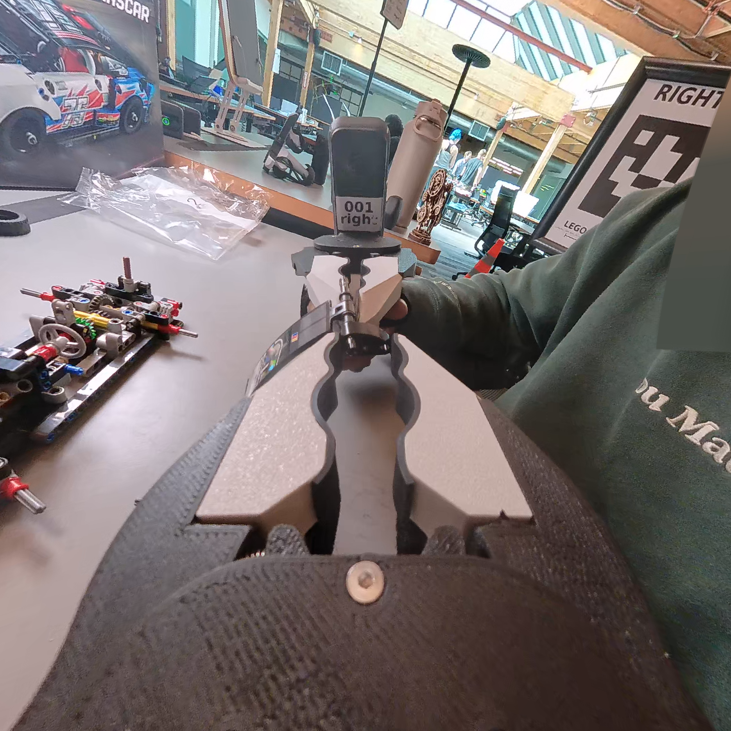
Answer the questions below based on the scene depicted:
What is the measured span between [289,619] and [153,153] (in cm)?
73.6

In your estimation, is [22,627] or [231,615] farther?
[22,627]

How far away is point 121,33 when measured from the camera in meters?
0.45

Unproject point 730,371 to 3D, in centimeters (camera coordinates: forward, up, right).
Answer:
(18.3, -0.3, 21.4)

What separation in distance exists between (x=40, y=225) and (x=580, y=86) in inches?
277.91

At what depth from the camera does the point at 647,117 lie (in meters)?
0.51

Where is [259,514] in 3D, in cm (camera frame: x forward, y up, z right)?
(6.3, -3.0, -2.1)

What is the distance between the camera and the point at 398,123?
997 mm

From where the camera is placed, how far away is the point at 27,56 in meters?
0.38

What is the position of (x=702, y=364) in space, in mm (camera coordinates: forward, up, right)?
(195, 0, 211)

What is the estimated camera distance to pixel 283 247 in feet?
1.88

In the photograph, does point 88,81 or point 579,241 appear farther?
point 88,81

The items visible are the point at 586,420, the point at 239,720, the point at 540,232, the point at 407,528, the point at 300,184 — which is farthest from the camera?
the point at 300,184

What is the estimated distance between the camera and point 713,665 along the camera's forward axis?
149mm

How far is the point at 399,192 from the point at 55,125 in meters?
0.59

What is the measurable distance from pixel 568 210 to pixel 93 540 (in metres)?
0.80

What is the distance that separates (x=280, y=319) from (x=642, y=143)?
66.2 centimetres

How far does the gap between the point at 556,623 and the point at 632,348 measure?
267 millimetres

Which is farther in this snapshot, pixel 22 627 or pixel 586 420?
pixel 586 420

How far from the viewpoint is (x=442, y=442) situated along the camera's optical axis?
0.263 feet

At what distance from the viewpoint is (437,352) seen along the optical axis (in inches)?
15.29

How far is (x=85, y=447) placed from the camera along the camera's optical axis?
0.20 m

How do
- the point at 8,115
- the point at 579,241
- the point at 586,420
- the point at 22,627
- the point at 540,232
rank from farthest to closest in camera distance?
the point at 540,232 → the point at 8,115 → the point at 579,241 → the point at 586,420 → the point at 22,627
